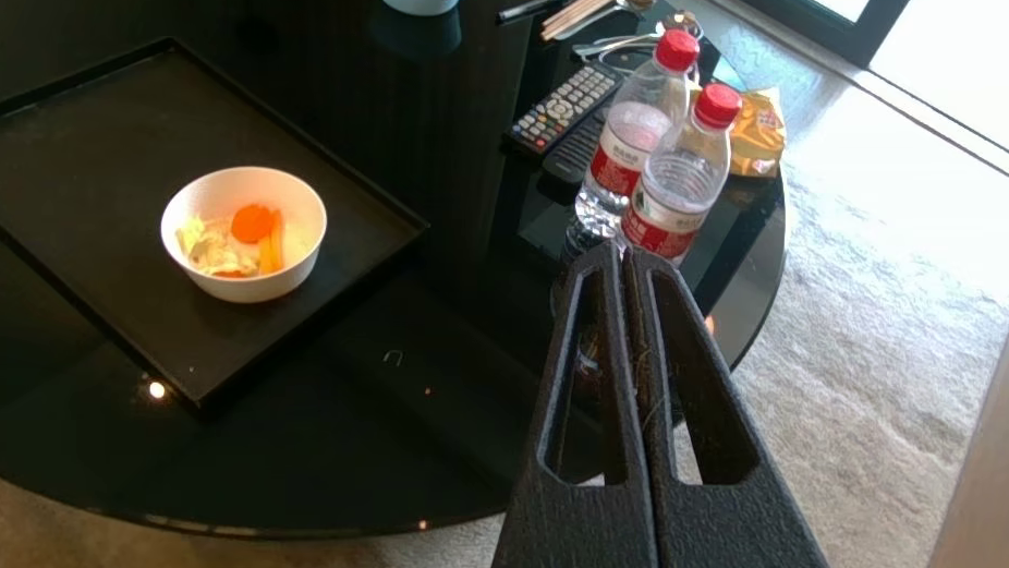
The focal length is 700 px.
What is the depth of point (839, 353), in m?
1.253
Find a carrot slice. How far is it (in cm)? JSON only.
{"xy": [252, 221], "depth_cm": 59.5}
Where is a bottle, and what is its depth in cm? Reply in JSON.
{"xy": [648, 99], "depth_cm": 59.3}
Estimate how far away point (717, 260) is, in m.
0.715
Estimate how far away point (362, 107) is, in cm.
73.3
